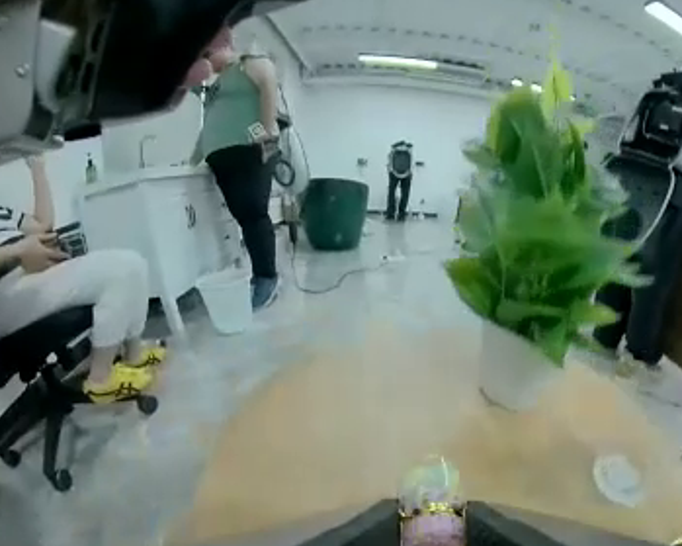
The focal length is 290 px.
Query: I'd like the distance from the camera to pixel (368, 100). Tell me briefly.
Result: From the lens, pixel (368, 100) is about 528.0 centimeters away.
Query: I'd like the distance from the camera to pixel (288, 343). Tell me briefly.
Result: From the lens, pixel (288, 343) is about 134.3 centimeters away.
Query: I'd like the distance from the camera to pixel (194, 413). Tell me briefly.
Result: From the lens, pixel (194, 413) is about 93.4 centimeters away.
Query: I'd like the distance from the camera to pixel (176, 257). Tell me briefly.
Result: From the lens, pixel (176, 257) is about 159.8 centimeters away.
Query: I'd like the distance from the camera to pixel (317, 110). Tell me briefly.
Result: From the lens, pixel (317, 110) is about 547.6 centimeters away.
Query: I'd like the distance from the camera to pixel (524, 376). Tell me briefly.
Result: From the lens, pixel (524, 376) is about 24.2 centimeters away.
